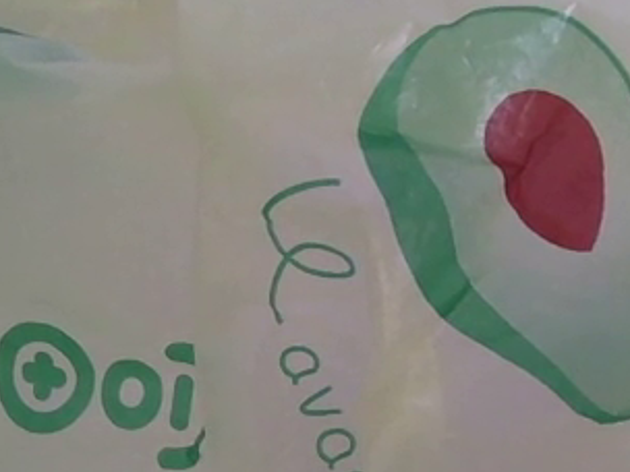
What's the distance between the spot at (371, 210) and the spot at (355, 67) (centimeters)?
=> 5.0 centimeters
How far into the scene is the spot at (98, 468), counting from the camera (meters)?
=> 0.232 meters
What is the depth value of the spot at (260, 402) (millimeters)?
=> 261 millimeters
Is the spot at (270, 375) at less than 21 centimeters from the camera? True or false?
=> false
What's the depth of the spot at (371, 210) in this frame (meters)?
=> 0.291 meters
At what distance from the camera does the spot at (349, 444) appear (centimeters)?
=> 26.9 centimeters
